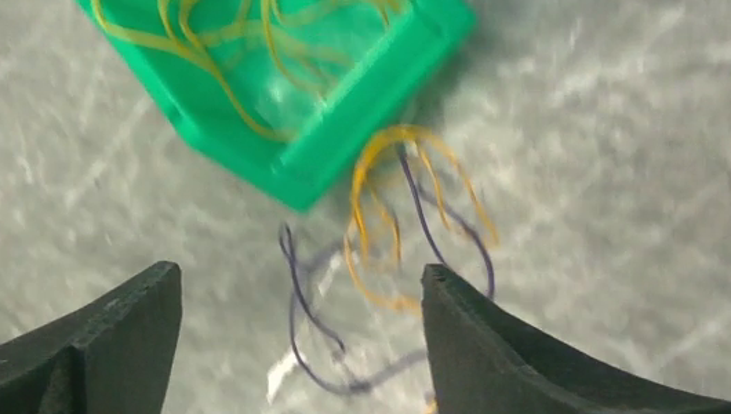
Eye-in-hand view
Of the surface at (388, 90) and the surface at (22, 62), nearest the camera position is the surface at (388, 90).
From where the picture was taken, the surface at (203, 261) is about 34.3 centimetres away.
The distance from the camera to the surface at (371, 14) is 30.8 centimetres.
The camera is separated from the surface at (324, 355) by 30.8 centimetres.
